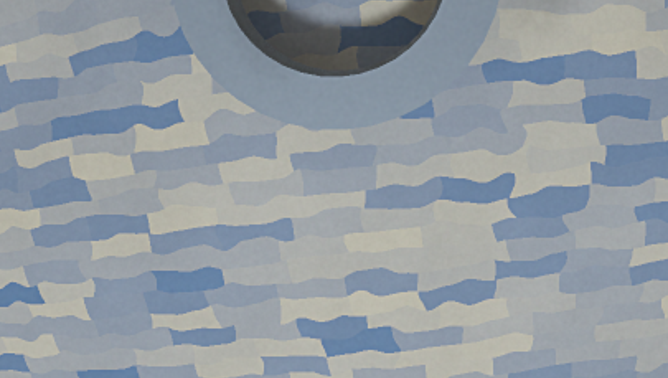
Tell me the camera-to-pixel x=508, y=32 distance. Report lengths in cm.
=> It's about 24.0cm away.
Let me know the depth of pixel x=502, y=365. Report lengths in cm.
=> The depth is 27.6cm.
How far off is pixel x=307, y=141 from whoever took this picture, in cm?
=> Approximately 25.7cm.
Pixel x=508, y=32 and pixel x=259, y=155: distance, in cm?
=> approx 10.5cm
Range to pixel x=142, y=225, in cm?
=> 27.1cm.
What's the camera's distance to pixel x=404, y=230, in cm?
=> Pixel x=404, y=230 sits about 26.3cm away.
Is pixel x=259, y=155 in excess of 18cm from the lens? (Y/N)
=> Y.
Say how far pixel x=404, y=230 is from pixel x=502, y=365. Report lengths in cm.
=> They're about 7.5cm apart.
